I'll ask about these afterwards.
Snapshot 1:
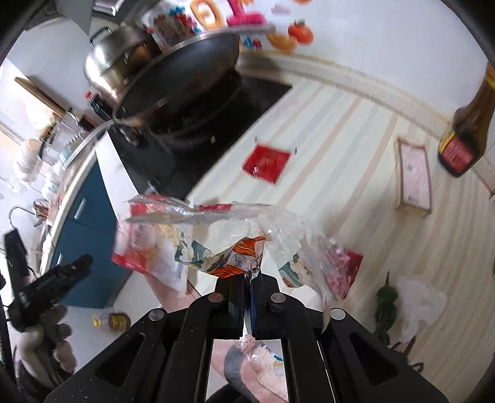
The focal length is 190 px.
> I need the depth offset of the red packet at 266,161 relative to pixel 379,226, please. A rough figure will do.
90 millimetres
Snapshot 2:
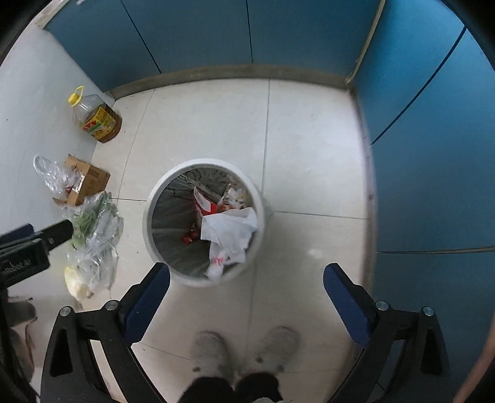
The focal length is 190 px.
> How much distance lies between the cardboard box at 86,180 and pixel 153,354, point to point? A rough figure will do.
734 millimetres
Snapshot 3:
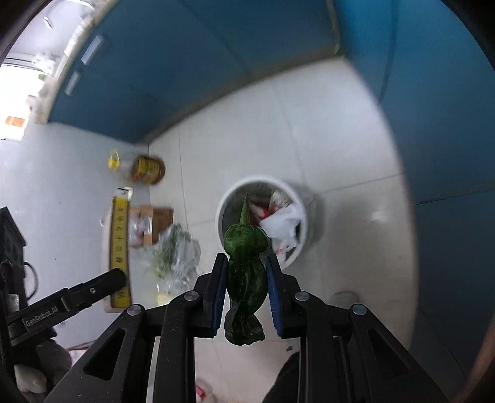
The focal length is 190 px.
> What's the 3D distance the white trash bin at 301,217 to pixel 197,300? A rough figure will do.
365 millimetres
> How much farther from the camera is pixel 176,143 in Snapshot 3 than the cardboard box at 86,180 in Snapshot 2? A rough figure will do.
396 millimetres
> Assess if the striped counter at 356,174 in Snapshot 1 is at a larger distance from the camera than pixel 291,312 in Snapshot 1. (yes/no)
Yes
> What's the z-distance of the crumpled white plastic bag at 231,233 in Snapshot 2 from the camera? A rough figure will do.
331 millimetres
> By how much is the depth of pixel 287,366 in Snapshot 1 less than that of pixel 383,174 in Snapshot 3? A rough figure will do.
463 millimetres
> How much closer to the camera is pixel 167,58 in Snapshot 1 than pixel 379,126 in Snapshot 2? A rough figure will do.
93 millimetres
